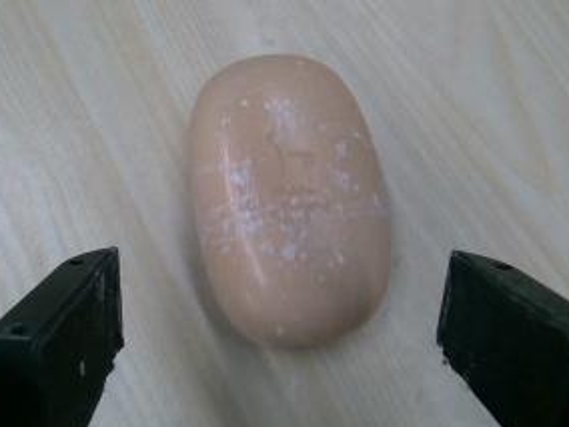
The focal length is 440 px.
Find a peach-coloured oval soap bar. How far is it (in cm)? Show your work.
Pixel: (287, 183)
Endpoints: (263, 56), (315, 344)
Apparent size = sqrt((315 - 263)**2 + (344 - 56)**2) = 293 px
True size ~ 8.8 cm
Depth = focal length * true size / apparent size = 440 * 8.8 / 293 = 13.2 cm
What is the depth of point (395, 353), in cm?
14.4
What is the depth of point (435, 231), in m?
0.15
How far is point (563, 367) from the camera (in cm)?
6.4
